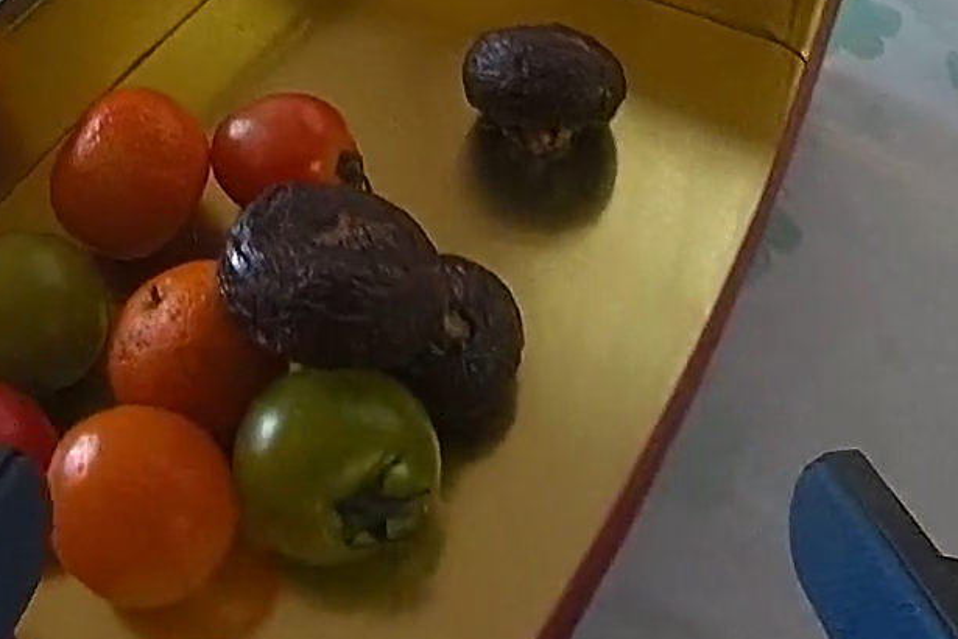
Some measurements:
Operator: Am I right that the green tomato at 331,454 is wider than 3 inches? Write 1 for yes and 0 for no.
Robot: 0
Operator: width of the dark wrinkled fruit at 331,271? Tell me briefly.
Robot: Probably around 1.6 inches.
